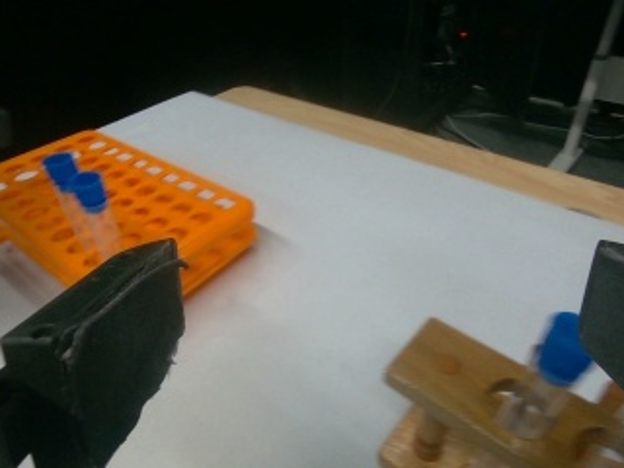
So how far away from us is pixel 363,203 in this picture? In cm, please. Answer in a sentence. Pixel 363,203 is at a depth of 39.2 centimetres.
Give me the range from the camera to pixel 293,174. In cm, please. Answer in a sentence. Looking through the camera, pixel 293,174 is about 44.3 centimetres away.
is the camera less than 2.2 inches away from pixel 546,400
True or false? false
